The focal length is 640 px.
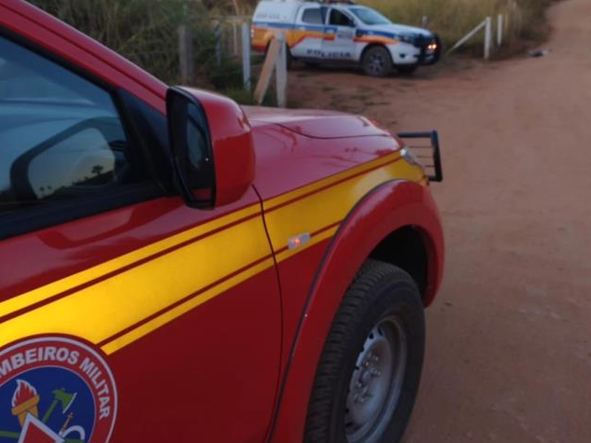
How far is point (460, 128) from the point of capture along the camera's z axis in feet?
35.4

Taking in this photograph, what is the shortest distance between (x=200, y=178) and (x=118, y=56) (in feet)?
1.22

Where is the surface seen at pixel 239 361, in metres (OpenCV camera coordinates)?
(-0.15, 0.38, 1.73)

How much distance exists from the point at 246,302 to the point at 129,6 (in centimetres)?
830

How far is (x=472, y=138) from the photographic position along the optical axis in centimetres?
991

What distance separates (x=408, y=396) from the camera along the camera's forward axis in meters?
2.86

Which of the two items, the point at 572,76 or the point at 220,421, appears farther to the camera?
the point at 572,76

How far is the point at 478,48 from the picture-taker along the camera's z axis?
69.5 ft

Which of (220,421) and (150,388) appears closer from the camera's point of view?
(150,388)

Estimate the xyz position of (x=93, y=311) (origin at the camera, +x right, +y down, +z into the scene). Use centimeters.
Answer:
(-42, 19, 132)

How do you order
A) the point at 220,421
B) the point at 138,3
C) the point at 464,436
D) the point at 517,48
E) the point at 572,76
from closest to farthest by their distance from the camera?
the point at 220,421 → the point at 464,436 → the point at 138,3 → the point at 572,76 → the point at 517,48

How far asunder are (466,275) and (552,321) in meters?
0.80

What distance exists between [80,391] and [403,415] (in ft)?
6.12

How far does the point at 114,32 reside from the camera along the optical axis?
8.80 meters

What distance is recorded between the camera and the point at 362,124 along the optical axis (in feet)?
8.93

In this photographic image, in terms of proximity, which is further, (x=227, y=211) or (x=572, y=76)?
(x=572, y=76)

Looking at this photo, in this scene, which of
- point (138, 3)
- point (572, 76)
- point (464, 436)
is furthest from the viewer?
point (572, 76)

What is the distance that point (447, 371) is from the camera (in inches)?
136

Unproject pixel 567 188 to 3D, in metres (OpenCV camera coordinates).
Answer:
(2.89, -0.35, 6.94)

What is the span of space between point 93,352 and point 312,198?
94 cm

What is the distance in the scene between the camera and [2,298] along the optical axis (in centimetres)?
118

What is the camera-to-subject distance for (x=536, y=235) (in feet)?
18.1

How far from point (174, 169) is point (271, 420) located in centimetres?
88
